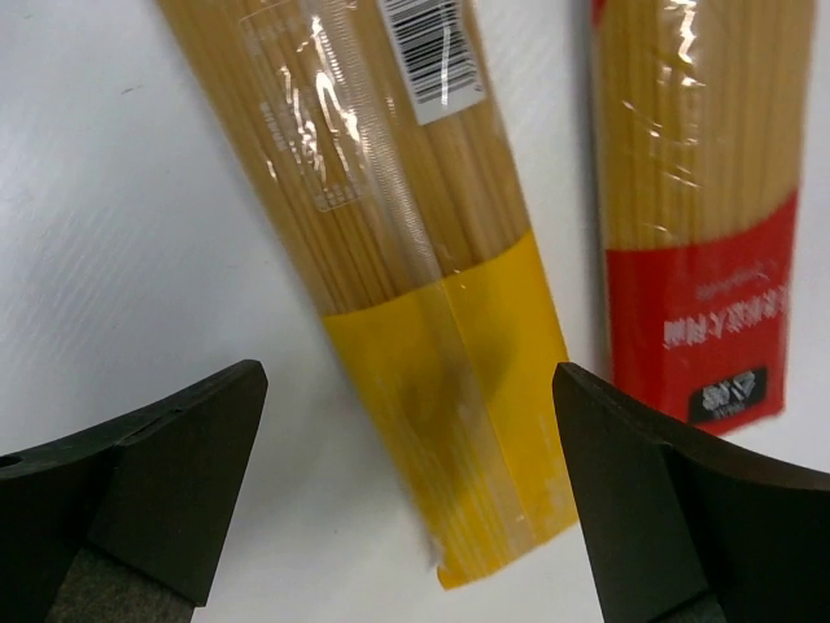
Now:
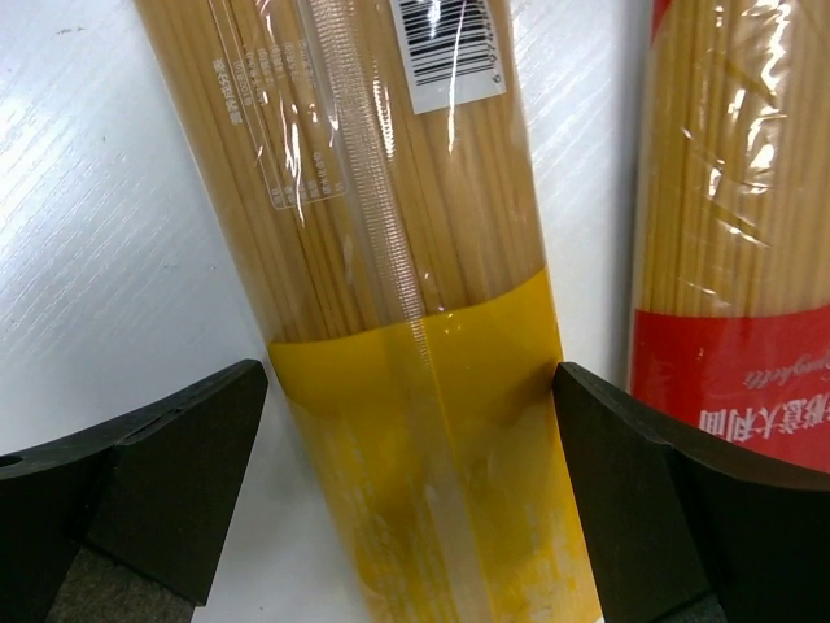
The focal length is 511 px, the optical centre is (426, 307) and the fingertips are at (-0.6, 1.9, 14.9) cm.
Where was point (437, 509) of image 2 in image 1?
[470, 425]
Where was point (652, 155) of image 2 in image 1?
[605, 125]
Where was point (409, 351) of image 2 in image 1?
[434, 307]
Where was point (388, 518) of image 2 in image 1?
[433, 439]
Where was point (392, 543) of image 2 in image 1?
[438, 457]
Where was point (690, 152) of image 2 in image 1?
[633, 120]
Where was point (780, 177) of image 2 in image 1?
[704, 132]
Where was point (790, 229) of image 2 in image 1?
[717, 171]
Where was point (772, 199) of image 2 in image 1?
[700, 150]
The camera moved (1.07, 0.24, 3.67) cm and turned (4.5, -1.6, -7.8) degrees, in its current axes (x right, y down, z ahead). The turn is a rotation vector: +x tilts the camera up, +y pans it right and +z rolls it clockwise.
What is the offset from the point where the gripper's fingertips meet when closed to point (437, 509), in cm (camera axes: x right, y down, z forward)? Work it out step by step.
Same point in image 1: (470, 425)
Lens distortion: small
Corrected for the turn = (470, 425) rotated by (-4.5, 1.6, 7.8) degrees = (466, 474)
Parallax in y = 474 − 509 = -35 px
Pixels from centre = 474 − 307 = 167 px
Depth = (focal length × move down − pixels from centre × move ahead) / parallax = (511 × 0.24 − 167 × 3.67) / (-35) = (122.64 − 612.89) / (-35) = -490.25 / (-35) = 14.0 cm
Right of the camera = (x − centre x) × depth / focal length = (437 − 426) × 14.0 / 511 = 0.3 cm
Down from the camera = (y − centre y) × depth / focal length = (509 − 307) × 14.0 / 511 = 5.5 cm
Offset = (right, down, depth) − fingertips = (0.3, 5.5, 14.0) − (-0.6, 1.9, 14.9) = (0.9, 3.6, -0.9) cm
Between the fingers? maybe
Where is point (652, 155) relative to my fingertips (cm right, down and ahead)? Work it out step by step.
Same point in image 1: (605, 125)
Lens distortion: small
Corrected for the turn = (605, 125) rotated by (-4.5, 1.6, 7.8) degrees = (637, 194)
Parallax in y = 194 − 155 = 39 px
Pixels from centre = 194 − 307 = -113 px
Depth = (focal length × move down − pixels from centre × move ahead) / parallax = (511 × 0.24 − (-113) × 3.67) / 39 = (122.64 − (-414.71)) / 39 = 537.35 / 39 = 13.8 cm
Right of the camera = (x − centre x) × depth / focal length = (652 − 426) × 13.8 / 511 = 6.1 cm
Down from the camera = (y − centre y) × depth / focal length = (155 − 307) × 13.8 / 511 = -4.1 cm
Offset = (right, down, depth) − fingertips = (6.1, -4.1, 13.8) − (-0.6, 1.9, 14.9) = (6.7, -6.0, -1.1) cm
Between the fingers? no
